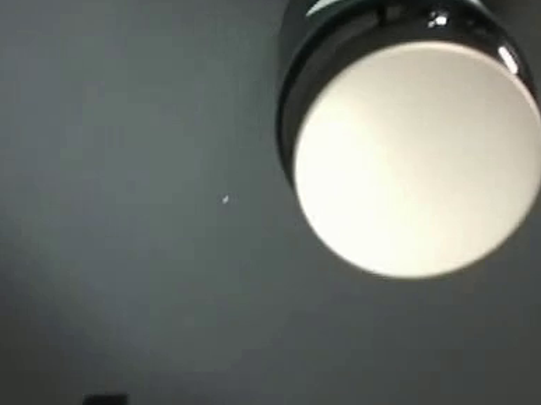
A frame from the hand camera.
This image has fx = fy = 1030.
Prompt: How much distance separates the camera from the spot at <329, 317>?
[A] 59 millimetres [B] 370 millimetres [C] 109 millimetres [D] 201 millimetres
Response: [B]

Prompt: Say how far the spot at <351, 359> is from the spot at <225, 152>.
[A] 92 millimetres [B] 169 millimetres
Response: [A]

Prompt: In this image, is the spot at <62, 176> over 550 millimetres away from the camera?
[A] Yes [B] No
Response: [B]

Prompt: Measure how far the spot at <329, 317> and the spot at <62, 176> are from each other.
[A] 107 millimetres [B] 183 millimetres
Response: [A]

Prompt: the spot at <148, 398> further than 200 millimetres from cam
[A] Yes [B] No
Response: [A]

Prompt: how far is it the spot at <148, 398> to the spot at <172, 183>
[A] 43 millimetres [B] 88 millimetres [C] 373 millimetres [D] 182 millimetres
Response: [B]

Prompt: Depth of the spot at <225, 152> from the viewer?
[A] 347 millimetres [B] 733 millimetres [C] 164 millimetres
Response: [A]

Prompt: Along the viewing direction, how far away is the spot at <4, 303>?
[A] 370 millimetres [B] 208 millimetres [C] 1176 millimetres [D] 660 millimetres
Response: [A]

